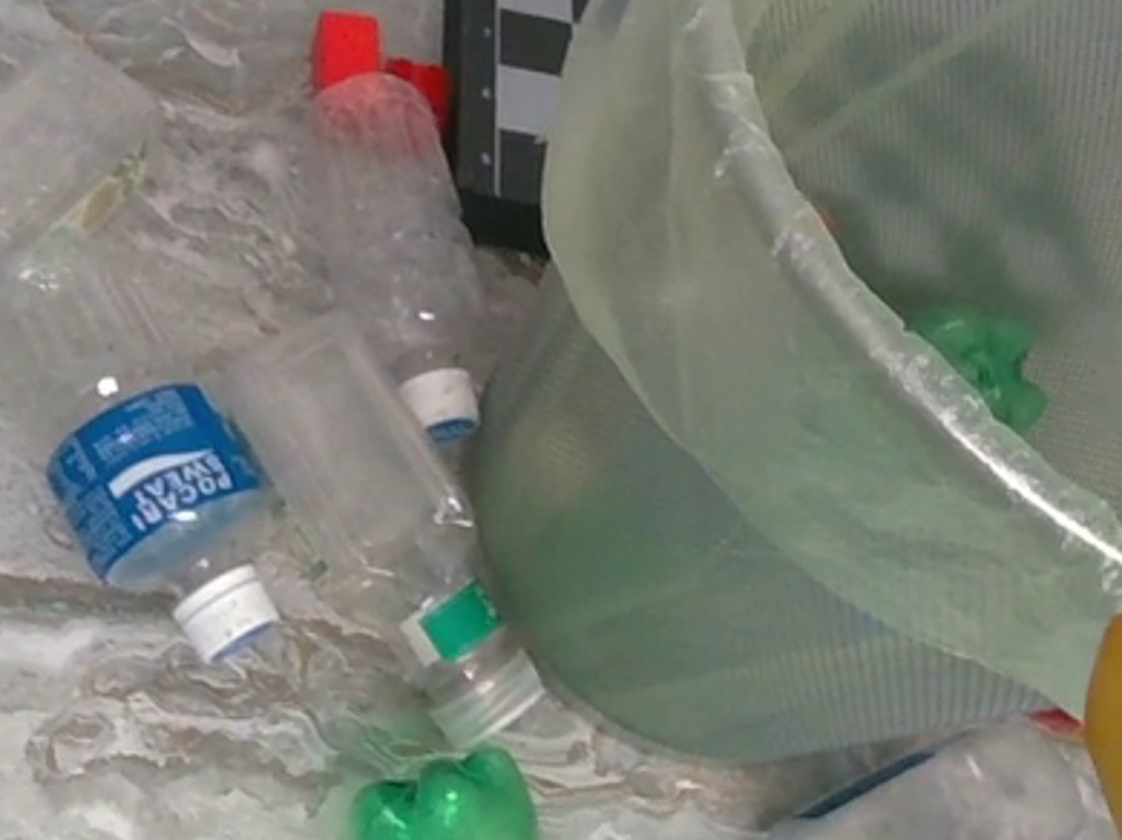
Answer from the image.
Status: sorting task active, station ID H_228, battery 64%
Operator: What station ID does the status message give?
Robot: H_228
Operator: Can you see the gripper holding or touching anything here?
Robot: No, nothing visibly held
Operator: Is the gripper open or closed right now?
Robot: Can't tell from this view
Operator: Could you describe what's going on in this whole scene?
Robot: Several clear plastic bottles, one with a blue Pocari Sweat label, lie on a marble-patterned surface beside a large pale green mesh container. Shiny green and red objects are scattered around, and part of a black-and-white checkered board shows at the top. Something yellow-orange pokes in at the right edge.
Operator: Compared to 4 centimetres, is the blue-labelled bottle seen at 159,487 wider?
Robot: Yes
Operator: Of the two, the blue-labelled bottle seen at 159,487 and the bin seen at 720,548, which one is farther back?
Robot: The blue-labelled bottle
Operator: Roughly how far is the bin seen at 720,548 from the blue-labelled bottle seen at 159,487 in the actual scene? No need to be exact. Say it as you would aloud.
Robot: Nineteen centimetres
